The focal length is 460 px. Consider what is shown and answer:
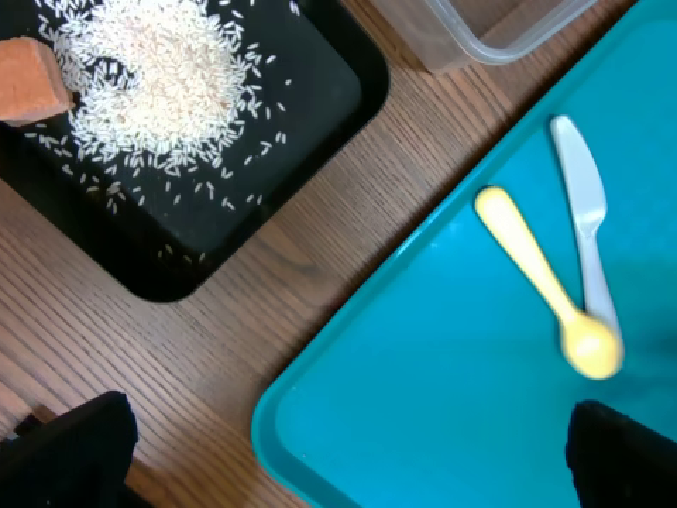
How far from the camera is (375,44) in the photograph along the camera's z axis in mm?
262

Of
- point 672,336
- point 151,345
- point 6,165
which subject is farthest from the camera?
point 672,336

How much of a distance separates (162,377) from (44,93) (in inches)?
7.11

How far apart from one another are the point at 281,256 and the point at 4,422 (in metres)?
0.21

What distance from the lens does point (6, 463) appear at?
65 millimetres

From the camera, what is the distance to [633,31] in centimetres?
27.6

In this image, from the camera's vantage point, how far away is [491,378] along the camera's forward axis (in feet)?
1.05

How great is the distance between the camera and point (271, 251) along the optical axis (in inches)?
11.56

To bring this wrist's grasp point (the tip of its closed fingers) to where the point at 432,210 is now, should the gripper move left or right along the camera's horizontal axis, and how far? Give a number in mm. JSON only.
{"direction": "right", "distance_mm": 59}

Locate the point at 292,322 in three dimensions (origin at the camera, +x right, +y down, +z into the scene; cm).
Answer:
(-3.0, 4.5, 30.4)

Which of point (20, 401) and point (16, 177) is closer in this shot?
point (16, 177)

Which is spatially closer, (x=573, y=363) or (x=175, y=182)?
(x=175, y=182)

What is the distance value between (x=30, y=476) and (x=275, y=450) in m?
0.26

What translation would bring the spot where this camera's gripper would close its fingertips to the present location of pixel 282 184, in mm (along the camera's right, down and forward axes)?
(-36, -77, 189)

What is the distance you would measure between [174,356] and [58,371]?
74 millimetres

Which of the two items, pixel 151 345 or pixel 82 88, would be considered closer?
pixel 82 88

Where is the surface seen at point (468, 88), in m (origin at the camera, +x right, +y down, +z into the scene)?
(0.081, -0.103, 0.281)

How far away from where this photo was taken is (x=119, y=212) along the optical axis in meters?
0.28

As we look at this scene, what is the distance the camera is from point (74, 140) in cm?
26.9

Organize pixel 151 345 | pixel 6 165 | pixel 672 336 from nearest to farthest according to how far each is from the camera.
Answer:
1. pixel 6 165
2. pixel 151 345
3. pixel 672 336

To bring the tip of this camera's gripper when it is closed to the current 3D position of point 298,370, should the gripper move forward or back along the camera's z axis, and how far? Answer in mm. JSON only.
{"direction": "forward", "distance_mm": 204}

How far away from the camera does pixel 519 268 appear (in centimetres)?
30.4

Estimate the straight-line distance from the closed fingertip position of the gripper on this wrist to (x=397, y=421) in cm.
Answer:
24.4

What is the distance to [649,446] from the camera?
0.231 ft

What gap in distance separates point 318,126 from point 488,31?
11.8cm

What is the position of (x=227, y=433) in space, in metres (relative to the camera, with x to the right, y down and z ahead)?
(-0.076, 0.124, 0.316)

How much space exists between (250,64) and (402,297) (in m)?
0.17
